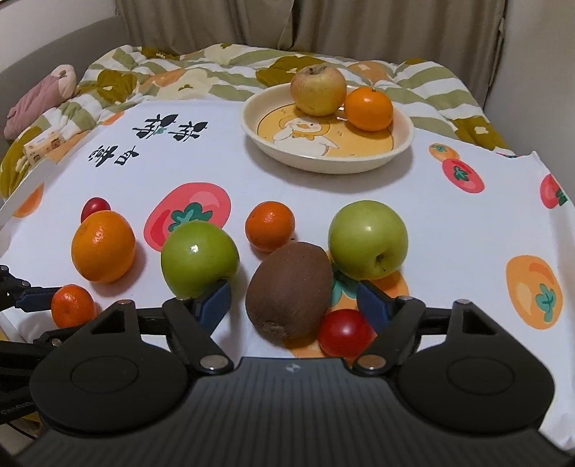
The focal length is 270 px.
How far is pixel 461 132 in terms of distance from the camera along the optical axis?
67.1 cm

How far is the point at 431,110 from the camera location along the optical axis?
2.194 feet

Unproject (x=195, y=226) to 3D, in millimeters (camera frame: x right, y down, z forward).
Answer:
(-59, 3, 156)

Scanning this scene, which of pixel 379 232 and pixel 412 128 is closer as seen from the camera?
pixel 379 232

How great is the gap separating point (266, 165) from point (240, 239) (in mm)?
93

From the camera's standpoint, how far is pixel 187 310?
0.085 metres

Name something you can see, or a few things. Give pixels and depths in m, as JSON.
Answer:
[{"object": "kiwi", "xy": [290, 290], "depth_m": 0.120}, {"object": "red tomato", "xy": [343, 332], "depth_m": 0.139}, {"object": "green apple", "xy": [199, 262], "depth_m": 0.143}]

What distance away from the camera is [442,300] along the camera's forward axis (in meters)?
0.170

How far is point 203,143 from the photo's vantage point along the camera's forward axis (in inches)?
11.75

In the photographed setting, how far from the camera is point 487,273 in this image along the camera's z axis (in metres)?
0.182

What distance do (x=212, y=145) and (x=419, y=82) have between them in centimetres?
94.2

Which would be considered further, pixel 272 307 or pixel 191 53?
pixel 191 53

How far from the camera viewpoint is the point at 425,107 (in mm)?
683

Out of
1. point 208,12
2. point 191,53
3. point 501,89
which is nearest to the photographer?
point 501,89

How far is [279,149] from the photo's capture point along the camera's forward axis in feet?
0.746

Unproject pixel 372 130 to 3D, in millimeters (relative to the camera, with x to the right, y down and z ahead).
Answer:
(96, -107, 293)

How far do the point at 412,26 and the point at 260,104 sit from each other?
1.162 meters

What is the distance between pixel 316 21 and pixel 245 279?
129.9 centimetres
